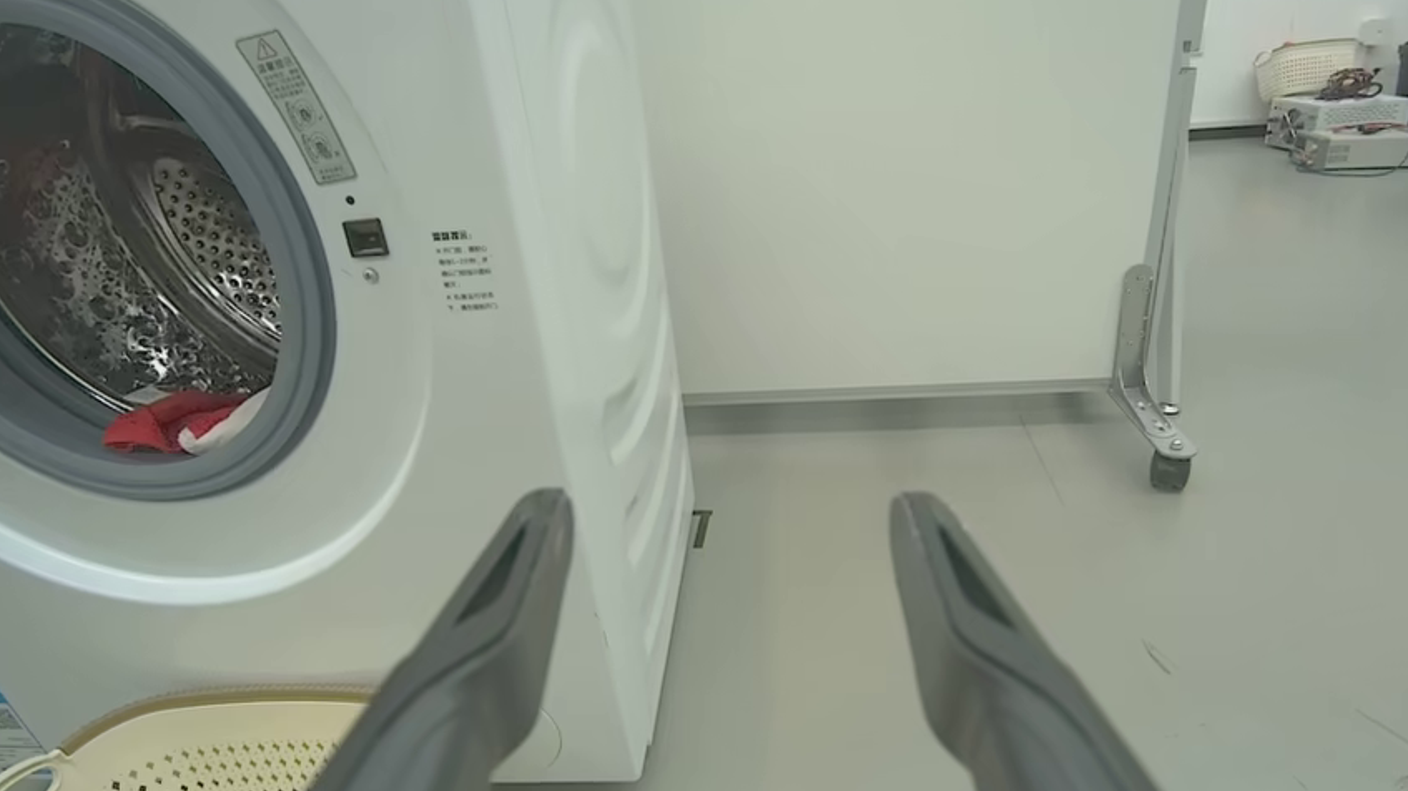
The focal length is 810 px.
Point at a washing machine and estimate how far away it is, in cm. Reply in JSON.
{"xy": [97, 213], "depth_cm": 60.4}
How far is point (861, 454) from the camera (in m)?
1.198
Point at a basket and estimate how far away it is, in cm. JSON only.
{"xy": [1294, 68], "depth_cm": 283.4}
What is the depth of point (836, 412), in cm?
132.9
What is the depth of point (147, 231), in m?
0.633
